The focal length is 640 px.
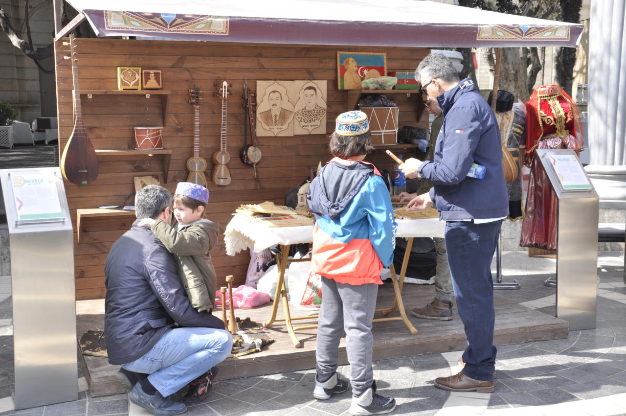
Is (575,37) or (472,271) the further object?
(575,37)

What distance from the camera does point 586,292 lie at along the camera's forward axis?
481 cm

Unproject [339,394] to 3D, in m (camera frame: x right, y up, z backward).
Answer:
(0.15, -1.07, -3.72)

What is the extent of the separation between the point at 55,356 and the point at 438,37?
332 cm

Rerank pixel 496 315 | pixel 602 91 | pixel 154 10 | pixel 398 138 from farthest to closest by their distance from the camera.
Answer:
pixel 602 91 → pixel 398 138 → pixel 496 315 → pixel 154 10

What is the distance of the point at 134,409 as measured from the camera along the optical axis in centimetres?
349

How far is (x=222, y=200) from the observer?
5762 mm

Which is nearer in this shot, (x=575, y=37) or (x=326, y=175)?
(x=326, y=175)

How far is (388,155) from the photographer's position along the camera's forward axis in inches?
249

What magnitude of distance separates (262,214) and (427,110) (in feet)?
7.68

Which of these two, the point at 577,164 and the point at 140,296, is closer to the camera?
the point at 140,296

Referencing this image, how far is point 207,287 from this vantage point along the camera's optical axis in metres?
3.49

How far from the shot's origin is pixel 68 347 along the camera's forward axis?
11.6ft

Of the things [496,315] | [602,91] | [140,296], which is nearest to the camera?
[140,296]

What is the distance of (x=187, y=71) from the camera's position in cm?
545

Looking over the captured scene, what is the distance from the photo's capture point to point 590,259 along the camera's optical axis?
478cm

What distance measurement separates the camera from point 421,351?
171 inches

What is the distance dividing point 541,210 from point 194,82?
139 inches

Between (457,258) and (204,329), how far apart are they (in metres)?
1.44

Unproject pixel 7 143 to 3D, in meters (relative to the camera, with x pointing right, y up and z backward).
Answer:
(-8.39, 1.77, -17.70)

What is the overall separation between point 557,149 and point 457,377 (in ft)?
7.45

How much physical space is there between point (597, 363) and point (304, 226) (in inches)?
83.1

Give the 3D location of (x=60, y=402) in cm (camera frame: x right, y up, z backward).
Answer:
(-140, -108, -357)
